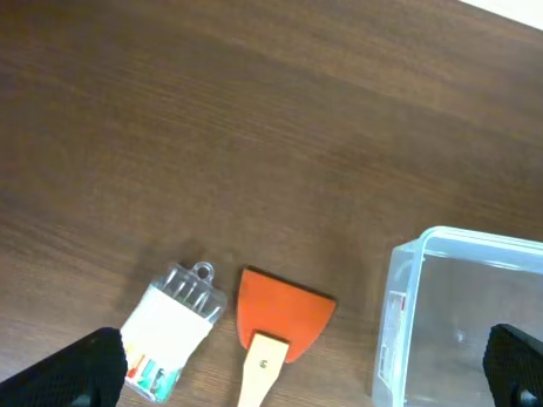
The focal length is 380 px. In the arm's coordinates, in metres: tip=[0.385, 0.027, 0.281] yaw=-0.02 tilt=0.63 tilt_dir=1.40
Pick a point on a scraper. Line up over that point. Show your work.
Scraper: at (285, 312)
Where the gripper would land: (274, 294)
Gap right in the image ~ 0.011 m
Gap up in the image ~ -0.018 m
Image right, in the arm's axes = (cos(yaw), sin(yaw)) = (cos(-0.02), sin(-0.02)) = (1.000, -0.020)
Image up, in the arm's axes = (-sin(yaw), cos(yaw)) = (0.020, 1.000)
Move = gap right * image right + gap up * image up = 0.011 * (1.000, -0.020) + (-0.018) * (0.020, 1.000) = (0.011, -0.018) m
New position = tip + move = (0.385, 0.027) + (0.011, -0.018) = (0.396, 0.009) m
Distance to move = sqrt(0.011**2 + (-0.018)**2) = 0.021 m
Lined up to begin with (within 0.02 m)? 0.021 >= 0.02, so no
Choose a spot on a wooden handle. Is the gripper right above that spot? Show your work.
Wooden handle: at (266, 353)
Where the gripper would land: (274, 294)
Gap right in the image ~ -0.006 m
Gap up in the image ~ -0.054 m
Image right, in the arm's axes = (cos(yaw), sin(yaw)) = (cos(-0.02), sin(-0.02)) = (1.000, -0.020)
Image up, in the arm's axes = (-sin(yaw), cos(yaw)) = (0.020, 1.000)
Move = gap right * image right + gap up * image up = -0.006 * (1.000, -0.020) + (-0.054) * (0.020, 1.000) = (-0.007, -0.054) m
New position = tip + move = (0.385, 0.027) + (-0.007, -0.054) = (0.378, -0.027) m
Distance to move = sqrt((-0.007)**2 + (-0.054)**2) = 0.054 m
Lined up (within 0.02 m)? 0.054 >= 0.02, so no
